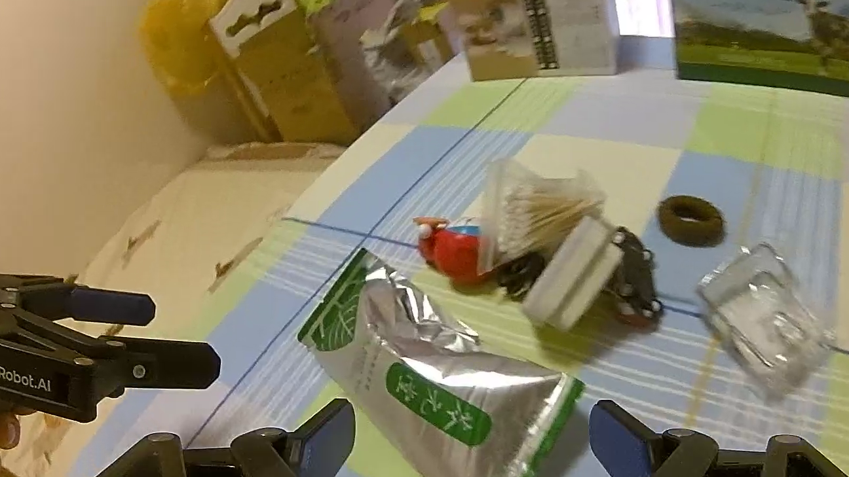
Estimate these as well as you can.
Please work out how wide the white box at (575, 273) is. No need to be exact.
3 cm.
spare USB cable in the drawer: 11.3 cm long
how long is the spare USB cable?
11.3 cm
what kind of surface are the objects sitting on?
a table with a checked cloth
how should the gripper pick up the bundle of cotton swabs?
gently, keeping the bag upright so none spill
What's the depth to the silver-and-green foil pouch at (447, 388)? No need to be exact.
24 cm.
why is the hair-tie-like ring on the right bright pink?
It isn't pink, the ring is dark brown.
